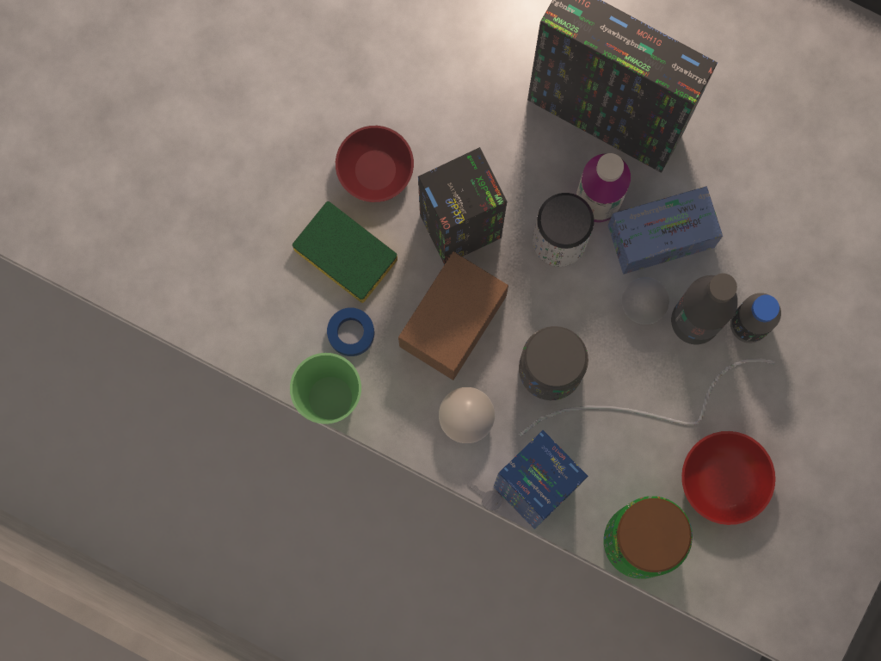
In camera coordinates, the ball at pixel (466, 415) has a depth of 2.25 m.
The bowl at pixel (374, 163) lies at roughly 2.36 m from the camera.
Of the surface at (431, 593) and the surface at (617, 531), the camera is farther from the surface at (431, 593).
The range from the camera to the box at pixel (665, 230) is 2.28 m.
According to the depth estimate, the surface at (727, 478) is 2.30 m from the camera.
